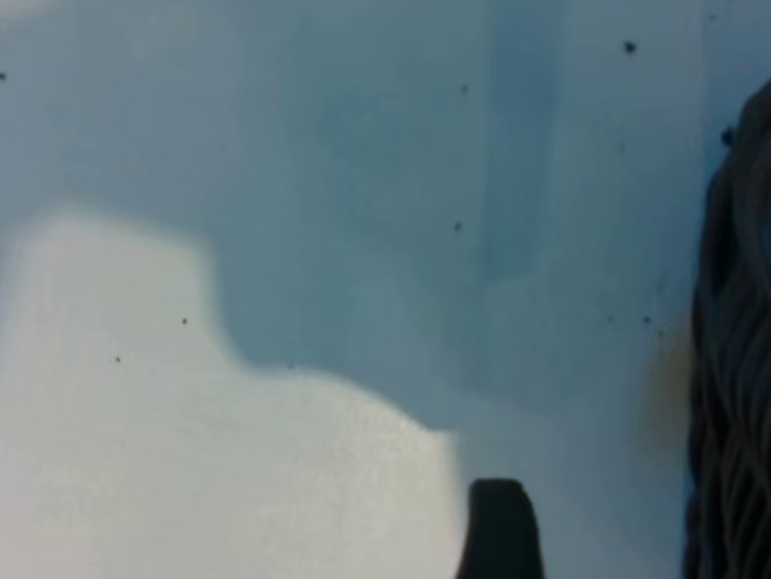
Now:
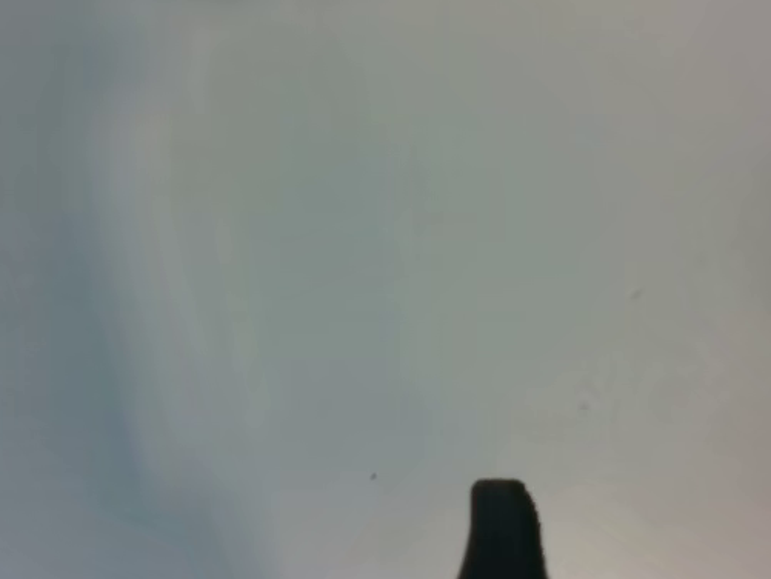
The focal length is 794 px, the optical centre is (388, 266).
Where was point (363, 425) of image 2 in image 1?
[99, 170]
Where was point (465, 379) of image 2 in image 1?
[406, 138]
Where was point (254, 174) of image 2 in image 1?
out of view
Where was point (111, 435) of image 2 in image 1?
out of view
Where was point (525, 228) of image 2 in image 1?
out of view
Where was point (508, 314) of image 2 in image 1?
out of view
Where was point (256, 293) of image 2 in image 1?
out of view
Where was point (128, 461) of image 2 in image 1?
out of view
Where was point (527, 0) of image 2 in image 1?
out of view
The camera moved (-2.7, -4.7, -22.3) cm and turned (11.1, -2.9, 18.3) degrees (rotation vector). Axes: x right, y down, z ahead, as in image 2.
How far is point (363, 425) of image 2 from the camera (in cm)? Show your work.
Same point in image 1: (99, 170)
Lens distortion: small
Corrected for the turn = (99, 170) rotated by (-11.1, 2.9, -18.3) degrees = (151, 410)
Shift in x = 151 - 363 = -212 px
Pixels from centre = 151 - 388 = -237 px
Depth = (focal length · move right - pixels from centre · move ahead) / shift = (794 · (-2.7) - (-237) · (-22.3)) / (-212) = (-2143.8 - 5285.1) / (-212) = -7428.9 / (-212) = 35.0 cm
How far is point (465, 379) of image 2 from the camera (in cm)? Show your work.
Same point in image 1: (406, 138)
Lens distortion: small
Corrected for the turn = (406, 138) rotated by (-11.1, 2.9, -18.3) degrees = (429, 285)
Shift in y = 285 - 379 = -94 px
Pixels from centre = 285 - 266 = 19 px
Depth = (focal length · move down - pixels from centre · move ahead) / shift = (794 · (-4.7) - 19 · (-22.3)) / (-94) = (-3731.8 - (-423.7)) / (-94) = -3308.1 / (-94) = 35.2 cm
